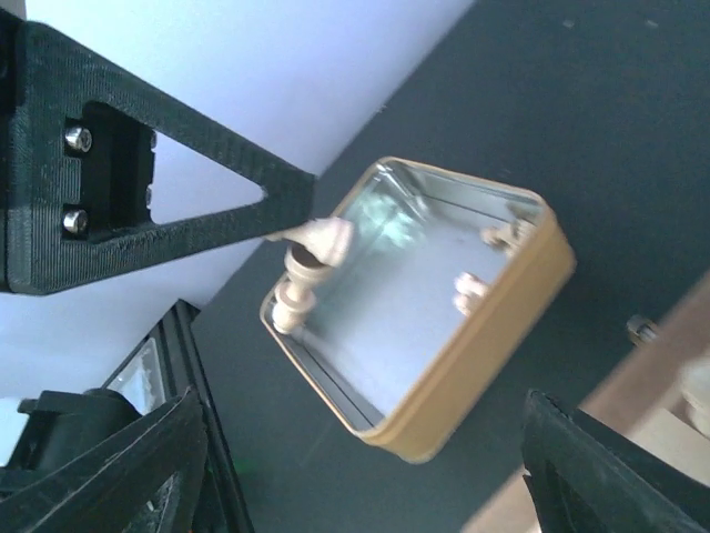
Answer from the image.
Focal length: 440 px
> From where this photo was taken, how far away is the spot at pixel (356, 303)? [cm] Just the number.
39.1
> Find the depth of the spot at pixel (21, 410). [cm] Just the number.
29.2
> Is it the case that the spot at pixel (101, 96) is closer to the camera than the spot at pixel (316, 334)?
Yes
